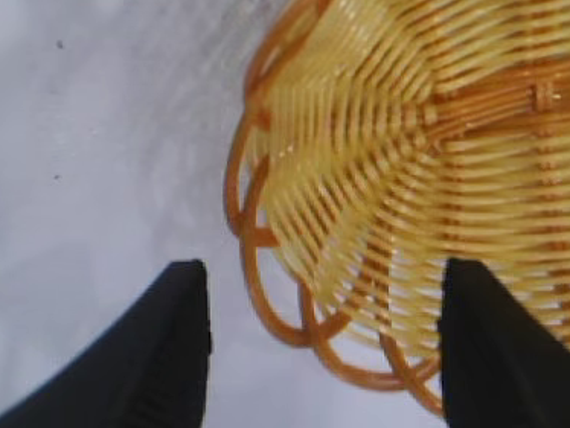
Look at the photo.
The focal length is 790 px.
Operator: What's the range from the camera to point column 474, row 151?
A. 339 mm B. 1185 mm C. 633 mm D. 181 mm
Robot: D
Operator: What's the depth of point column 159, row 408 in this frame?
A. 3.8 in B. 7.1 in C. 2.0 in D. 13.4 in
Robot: A
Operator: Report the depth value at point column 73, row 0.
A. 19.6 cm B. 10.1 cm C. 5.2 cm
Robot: A
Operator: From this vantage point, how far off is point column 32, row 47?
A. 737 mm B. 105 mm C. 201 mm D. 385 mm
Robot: C
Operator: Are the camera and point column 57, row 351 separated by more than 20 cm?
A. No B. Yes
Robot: B
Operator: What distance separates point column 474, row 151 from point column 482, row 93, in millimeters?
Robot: 14 mm
